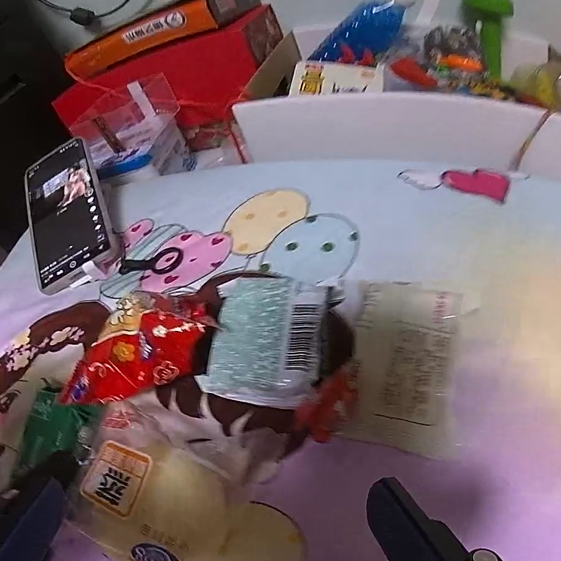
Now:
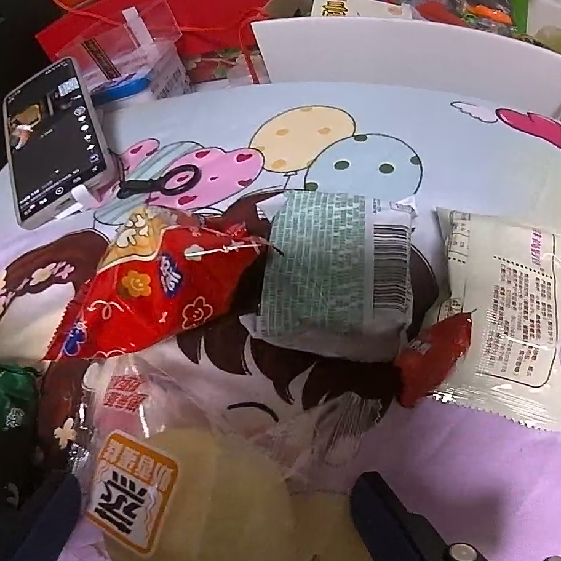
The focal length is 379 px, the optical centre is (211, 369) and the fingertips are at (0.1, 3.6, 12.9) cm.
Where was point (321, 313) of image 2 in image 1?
[248, 374]
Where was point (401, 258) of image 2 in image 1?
[310, 330]
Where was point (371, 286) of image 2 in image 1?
[285, 353]
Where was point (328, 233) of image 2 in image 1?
[259, 313]
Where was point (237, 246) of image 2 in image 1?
[188, 327]
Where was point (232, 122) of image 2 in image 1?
[211, 206]
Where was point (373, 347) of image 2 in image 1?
[283, 398]
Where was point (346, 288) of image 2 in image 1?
[267, 355]
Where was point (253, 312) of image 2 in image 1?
[203, 373]
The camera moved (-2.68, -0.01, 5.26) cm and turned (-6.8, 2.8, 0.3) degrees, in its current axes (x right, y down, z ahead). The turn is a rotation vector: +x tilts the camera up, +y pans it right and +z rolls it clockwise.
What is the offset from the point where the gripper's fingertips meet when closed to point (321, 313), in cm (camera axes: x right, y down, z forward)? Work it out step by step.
Match in image 1: (248, 374)
Lens distortion: small
Corrected for the turn = (248, 374) rotated by (6.8, -2.8, -0.3) degrees = (229, 329)
Disparity in x = 229 − 321 = -92 px
Pixels from centre = 229 − 211 = 18 px
Depth = (focal length × move right − pixels from centre × move ahead) ÷ disparity = (379 × (-2.68) − 18 × 5.26) ÷ (-92) = (-1015.72 − 94.68) ÷ (-92) = -1110.4 ÷ (-92) = 12.1 cm
Right of the camera = (x − centre x) × depth ÷ focal length = (321 − 211) × 12.1 ÷ 379 = 3.5 cm
Down from the camera = (y − centre y) × depth ÷ focal length = (313 − 369) × 12.1 ÷ 379 = -1.8 cm
From the fingertips = (right, down, depth) − fingertips = (3.5, -1.8, 12.1) − (0.1, 3.6, 12.9) = (3.4, -5.4, -0.8) cm
Between the fingers? no
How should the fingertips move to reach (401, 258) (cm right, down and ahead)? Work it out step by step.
Match in image 1: (310, 330)
Lens distortion: too large to triangulate
Depth ≈ 11.0 cm
Right of the camera ≈ 6.3 cm
Down from the camera ≈ -3.7 cm
From the fingertips = (right, down, depth) − fingertips = (6.3, -3.7, 11.0) − (0.1, 3.6, 12.9) = (6.2, -7.3, -1.9) cm
Between the fingers? no
